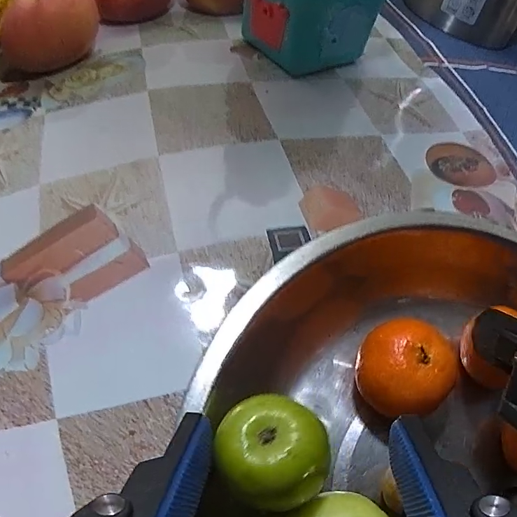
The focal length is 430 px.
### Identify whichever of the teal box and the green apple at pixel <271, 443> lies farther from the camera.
teal box

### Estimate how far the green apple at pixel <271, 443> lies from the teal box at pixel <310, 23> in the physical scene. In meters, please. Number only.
0.240

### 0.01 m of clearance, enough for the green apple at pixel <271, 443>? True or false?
false

